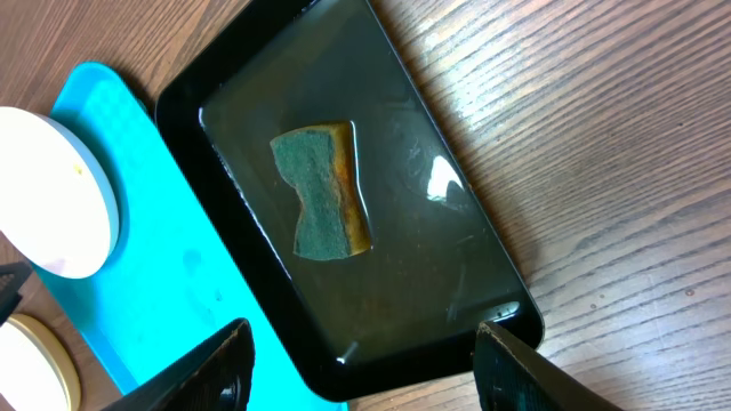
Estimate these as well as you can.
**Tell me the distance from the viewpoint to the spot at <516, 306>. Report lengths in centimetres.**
It's 24.8 cm away.

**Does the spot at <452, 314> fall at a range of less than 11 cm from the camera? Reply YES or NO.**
NO

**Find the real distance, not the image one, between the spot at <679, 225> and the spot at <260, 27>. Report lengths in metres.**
approx 0.285 m

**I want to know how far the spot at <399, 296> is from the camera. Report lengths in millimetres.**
282 mm from the camera.

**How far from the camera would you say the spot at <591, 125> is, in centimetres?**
About 21.0 cm from the camera.

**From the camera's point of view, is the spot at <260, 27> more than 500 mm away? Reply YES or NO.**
NO

